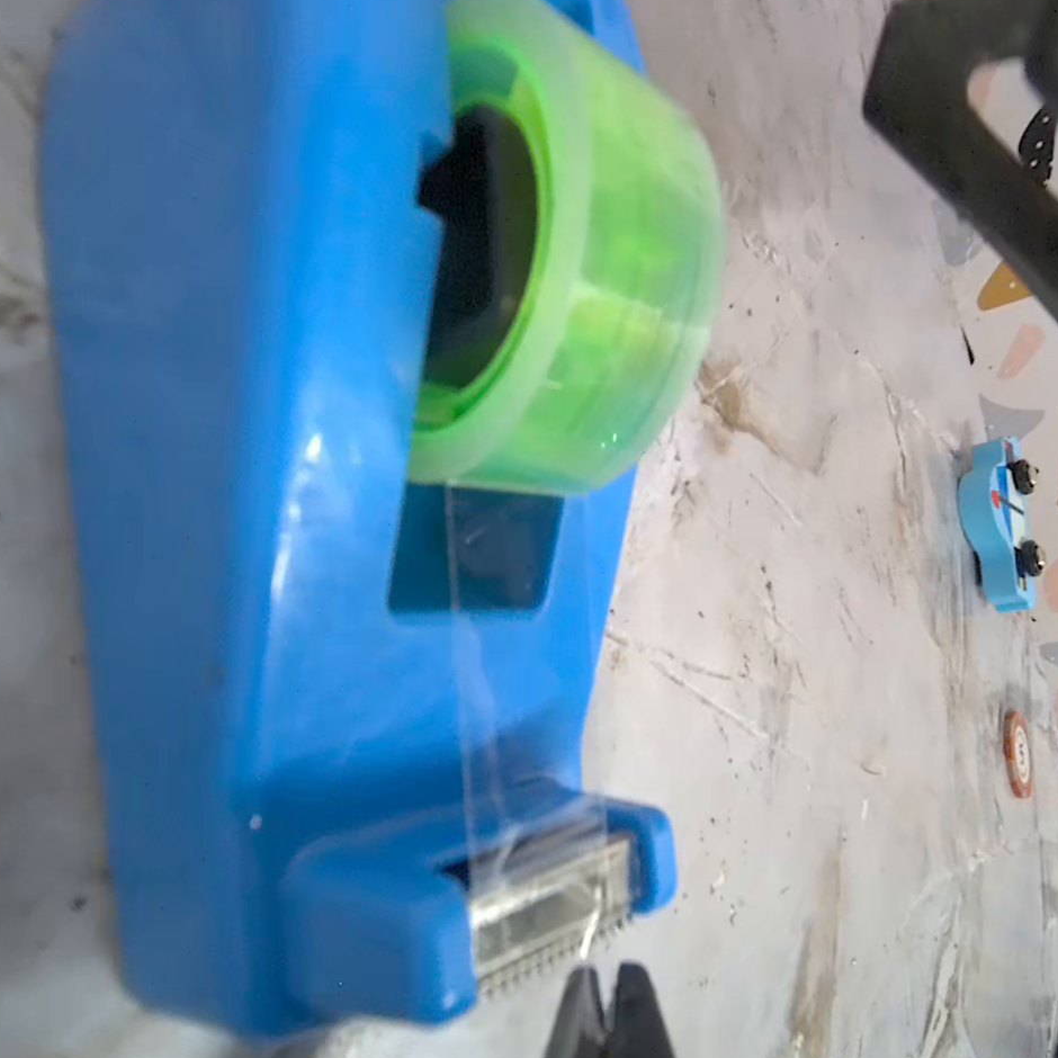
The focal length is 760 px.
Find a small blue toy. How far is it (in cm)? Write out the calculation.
Position in the image: (1000, 482)
Endpoints: (993, 442), (1008, 612)
Apparent size = √((1008 - 993)² + (612 - 442)²) = 171 px
Real size ≈ 7.7 cm
Depth = focal length · real size / apparent size = 760 · 7.7 / 171 = 34.2 cm
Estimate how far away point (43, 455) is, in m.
0.082
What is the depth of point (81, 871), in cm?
8.0
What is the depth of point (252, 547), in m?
0.066
